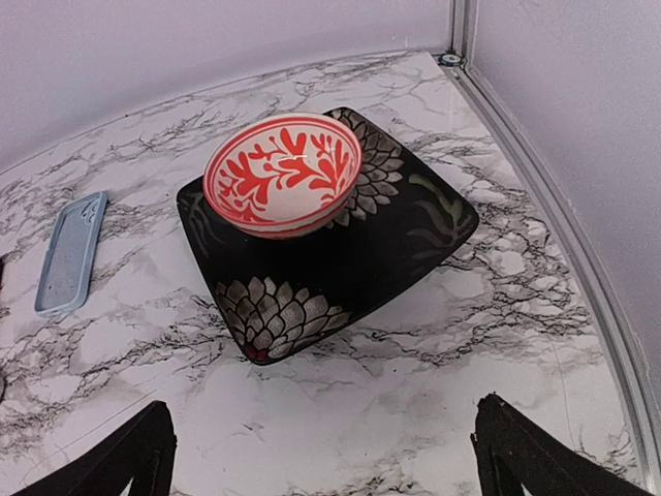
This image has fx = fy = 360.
Q: right or left: where does the red-and-white patterned bowl located at (283, 176) have to go to get to the light-blue case located at (63, 288)?
A: left
Q: Judging by the photo, is the light-blue case located at (63, 288) more to the left or more to the right than the black tray located at (285, 295)?
A: left
Q: which way does the black tray located at (285, 295) move in the image to get to the red-and-white patterned bowl located at (283, 176), up or down?
A: up
Q: quick one: in the image, would the red-and-white patterned bowl located at (283, 176) go down or up to get to the light-blue case located at (63, 288)?
A: down
